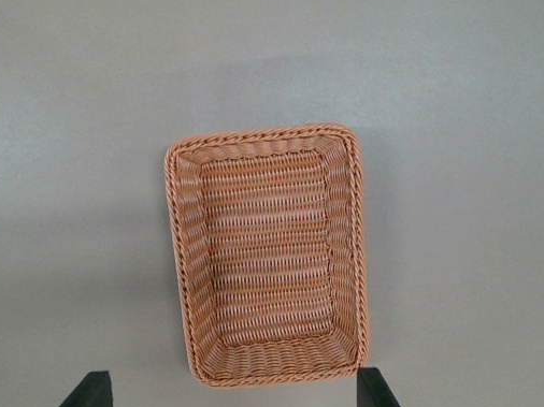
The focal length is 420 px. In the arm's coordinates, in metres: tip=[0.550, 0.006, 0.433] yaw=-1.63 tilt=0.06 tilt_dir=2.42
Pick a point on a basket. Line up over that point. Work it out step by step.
Basket: pixel (266, 202)
Spot straight below the gripper: (263, 217)
Error right in the picture ≈ 0.005 m
Error up in the picture ≈ 0.021 m
Picture right, in the arm's axes = (cos(yaw), sin(yaw)) = (cos(-1.63), sin(-1.63)) = (-0.059, -0.998)
Picture up, in the arm's axes = (-sin(yaw), cos(yaw)) = (0.998, -0.059)
Move = error right * picture right + error up * picture up = 0.005 * (-0.059, -0.998) + 0.021 * (0.998, -0.059) = (0.021, -0.006) m
Goal = tip + move = (0.550, 0.006) + (0.021, -0.006) = (0.571, 0.000) m
Distance to move = sqrt(0.021^2 + (-0.006)^2) = 0.022 m
Lined up already (within 0.02 m)? 0.022 >= 0.02, so no
